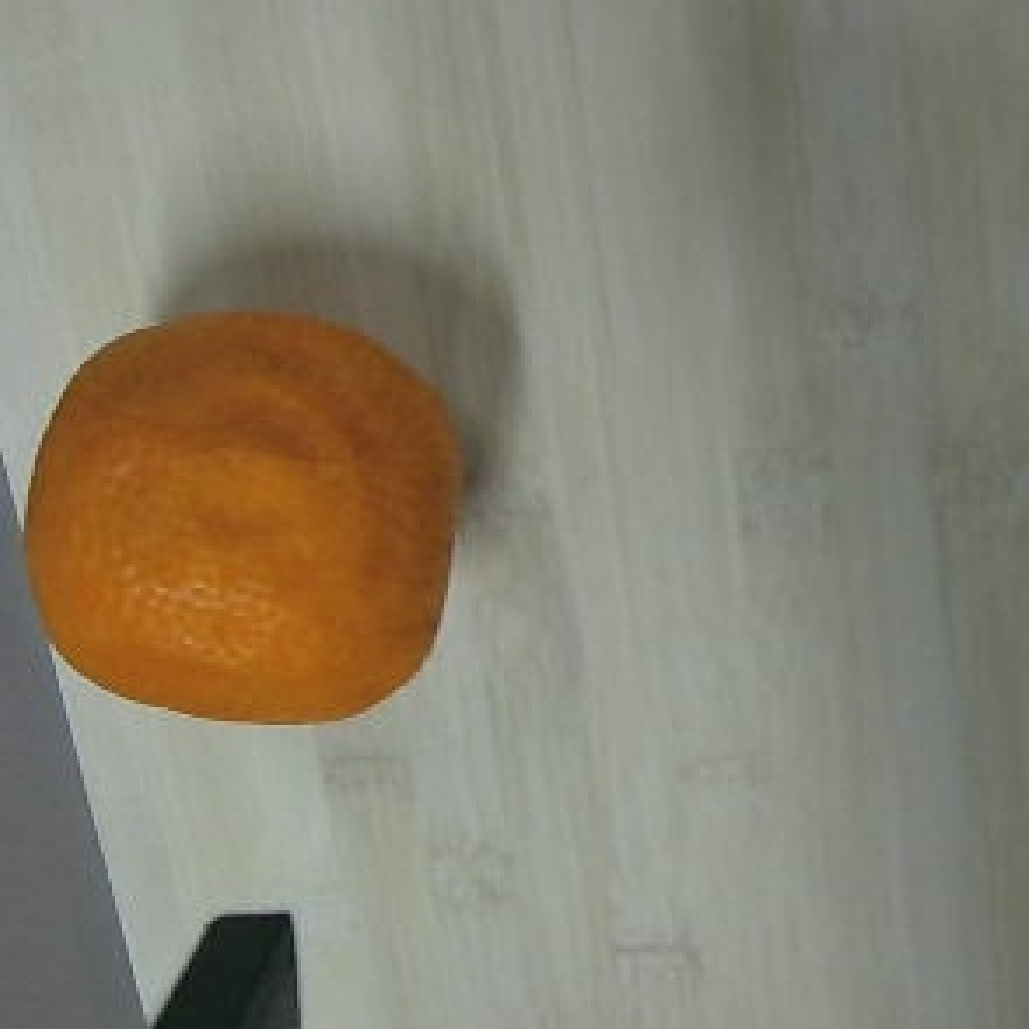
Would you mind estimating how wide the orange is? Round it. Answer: about 7 cm
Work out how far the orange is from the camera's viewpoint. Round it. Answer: about 26 cm
